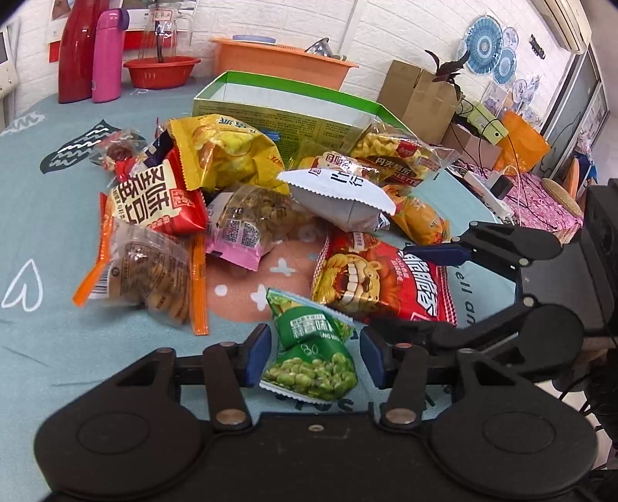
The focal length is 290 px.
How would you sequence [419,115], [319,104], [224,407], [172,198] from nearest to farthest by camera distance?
[224,407]
[172,198]
[319,104]
[419,115]

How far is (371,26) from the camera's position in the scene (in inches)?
25.93

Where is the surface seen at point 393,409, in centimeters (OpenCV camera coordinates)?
(1.9, 3.5, 6.2)

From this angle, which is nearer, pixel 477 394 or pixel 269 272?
pixel 477 394

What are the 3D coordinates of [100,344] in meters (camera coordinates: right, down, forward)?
(-0.124, 0.046, 0.127)

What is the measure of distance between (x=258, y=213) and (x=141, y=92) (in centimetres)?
52.3

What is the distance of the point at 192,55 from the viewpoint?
21.37 inches

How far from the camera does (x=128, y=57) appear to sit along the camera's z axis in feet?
1.463

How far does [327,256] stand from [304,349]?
0.079 metres

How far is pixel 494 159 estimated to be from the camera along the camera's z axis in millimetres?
1004

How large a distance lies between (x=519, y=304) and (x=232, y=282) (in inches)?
7.24

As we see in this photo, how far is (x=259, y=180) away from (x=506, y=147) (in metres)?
1.284

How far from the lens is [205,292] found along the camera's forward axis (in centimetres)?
17.0

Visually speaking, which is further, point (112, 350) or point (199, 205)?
point (199, 205)

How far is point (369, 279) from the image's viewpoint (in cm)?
18.0

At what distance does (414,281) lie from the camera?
19.6 cm

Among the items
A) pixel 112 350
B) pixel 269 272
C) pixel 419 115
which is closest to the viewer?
pixel 112 350

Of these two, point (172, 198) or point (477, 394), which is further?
point (172, 198)

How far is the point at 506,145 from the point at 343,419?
4.552 feet

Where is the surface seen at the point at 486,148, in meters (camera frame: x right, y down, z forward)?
(0.668, -0.457, 0.921)

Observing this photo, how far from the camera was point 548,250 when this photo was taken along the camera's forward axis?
0.162 metres

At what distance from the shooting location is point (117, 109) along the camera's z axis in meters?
0.353

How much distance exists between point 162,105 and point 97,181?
266 mm
